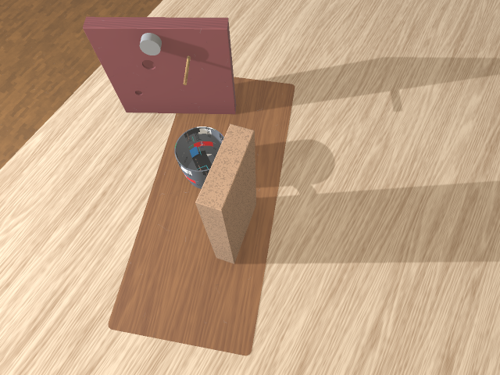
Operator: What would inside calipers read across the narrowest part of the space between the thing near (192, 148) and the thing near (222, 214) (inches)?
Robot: 0.4
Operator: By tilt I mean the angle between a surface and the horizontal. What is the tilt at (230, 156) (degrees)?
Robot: 0
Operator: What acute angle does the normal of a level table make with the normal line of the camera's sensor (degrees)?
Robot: 26
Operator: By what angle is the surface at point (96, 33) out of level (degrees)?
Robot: 90
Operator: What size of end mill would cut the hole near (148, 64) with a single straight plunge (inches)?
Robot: 0.8
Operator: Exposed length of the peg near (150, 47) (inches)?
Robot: 0.5
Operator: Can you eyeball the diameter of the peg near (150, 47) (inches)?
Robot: 1.1
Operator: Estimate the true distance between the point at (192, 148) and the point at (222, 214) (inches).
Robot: 10.2
